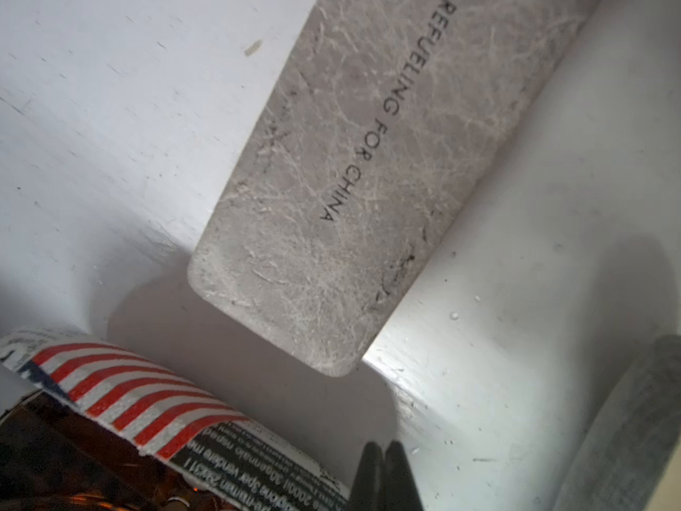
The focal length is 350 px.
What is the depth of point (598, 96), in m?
0.12
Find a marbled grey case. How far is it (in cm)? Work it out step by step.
Position in the image: (392, 138)
Edge pixels: (295, 43), (486, 170)
Span in the image = √((486 - 295)² + (170 - 43)²) = 229 px
Actual span ≈ 6.4 cm
Depth = focal length × actual span / span in the image = 350 × 6.4 / 229 = 9.8 cm
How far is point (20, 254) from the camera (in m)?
0.15
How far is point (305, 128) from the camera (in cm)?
10.3
